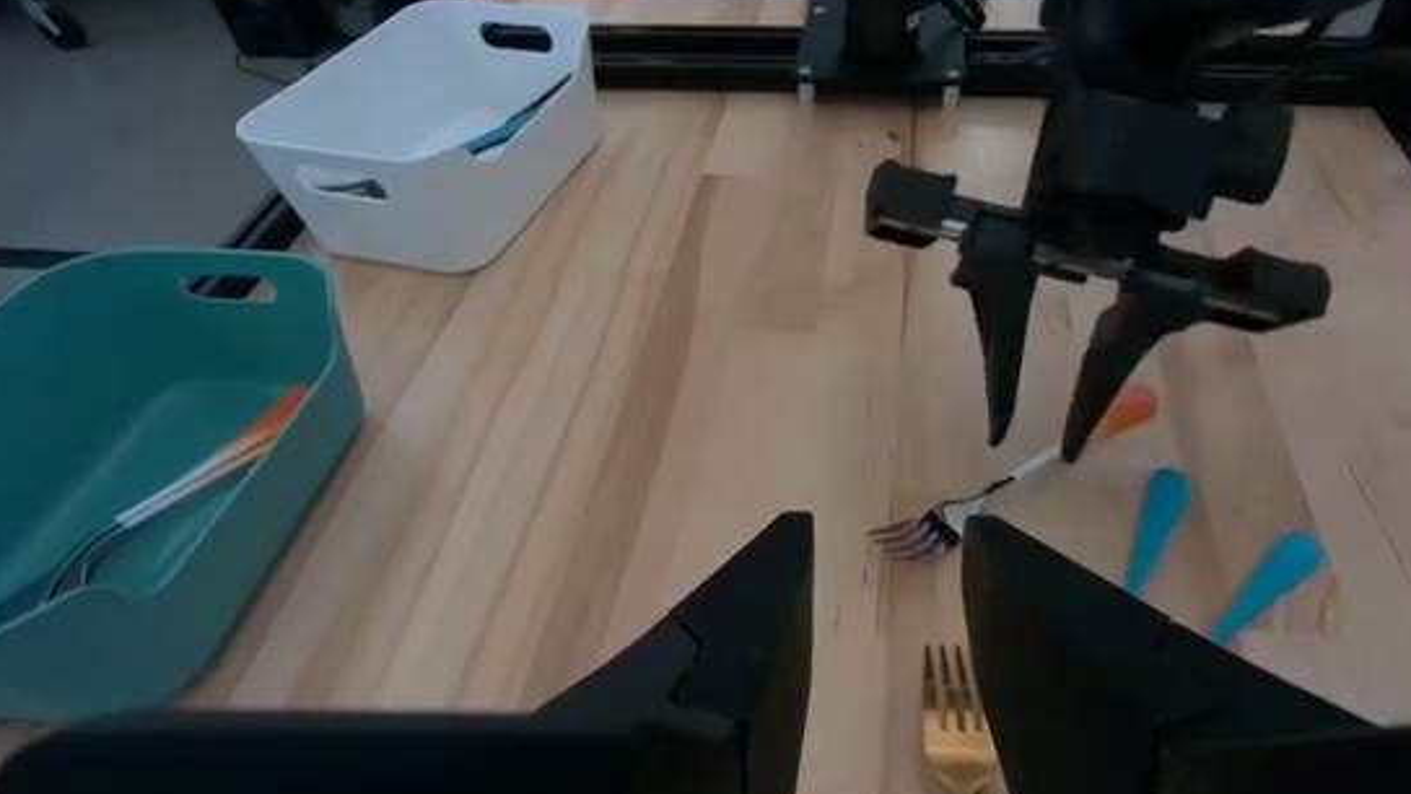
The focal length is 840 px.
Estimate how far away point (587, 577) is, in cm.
35.7
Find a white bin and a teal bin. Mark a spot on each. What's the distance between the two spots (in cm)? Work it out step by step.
White bin: at (405, 177), depth: about 44.5 cm
Teal bin: at (138, 367), depth: about 41.1 cm
Difference across the image: about 15.5 cm
Depth difference = 44.5 - 41.1 = 3.4 cm
Total distance = sqrt(difference across the image^2 + depth difference^2) = sqrt(15.5^2 + 3.4^2) = 15.9 cm
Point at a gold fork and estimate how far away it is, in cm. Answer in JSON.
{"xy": [958, 743], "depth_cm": 28.8}
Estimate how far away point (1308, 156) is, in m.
0.57
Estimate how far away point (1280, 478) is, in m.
0.38
